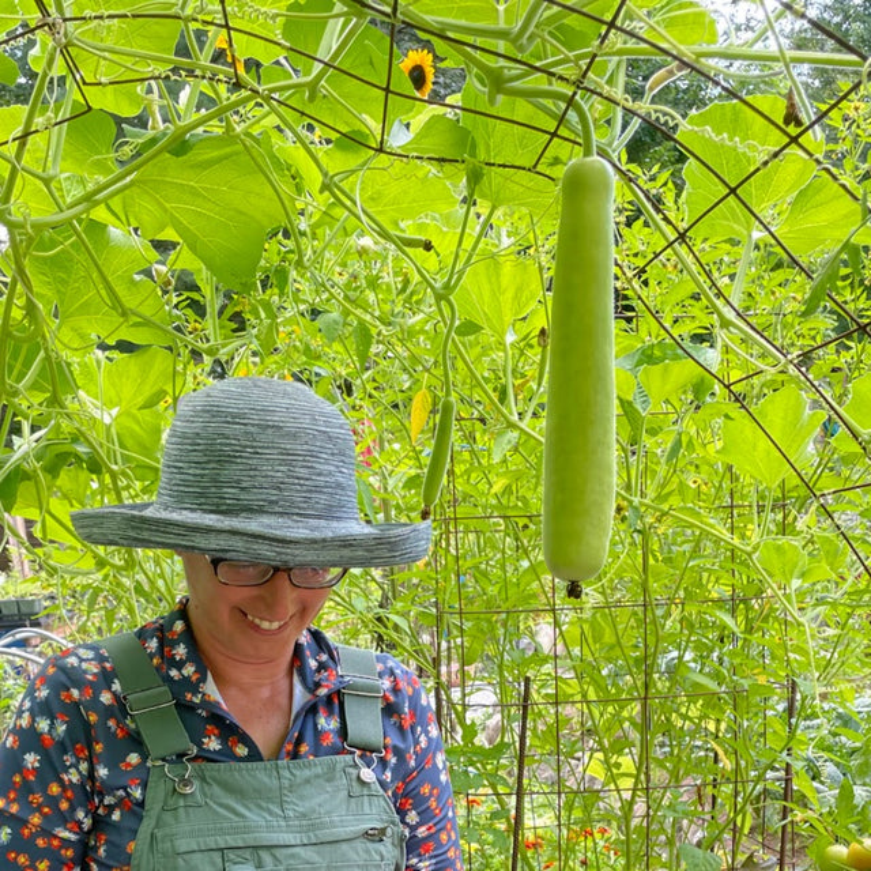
How far is the point at (68, 482) to the gray brimmed hat seen at (257, 485)? Roughly is fine.
Answer:
2 feet
What is the distance between the point at (579, 346) and the hat brim seen at (256, 535), measured point to point? Roughly is fine.
Answer:
2 feet
closer to camera: the point at (542, 202) or the point at (579, 346)?
1) the point at (542, 202)
2) the point at (579, 346)
Answer:
2
Depth to the gray brimmed hat seen at (257, 485), please.
1) 3 feet
2) 5 feet
Answer:
2
what depth is the hat brim seen at (256, 535) at
1) 3 feet
2) 5 feet
3) 11 feet
Answer:
2
hey which is further back, the point at (68, 482) or the point at (315, 504)
1) the point at (315, 504)
2) the point at (68, 482)
Answer:
2
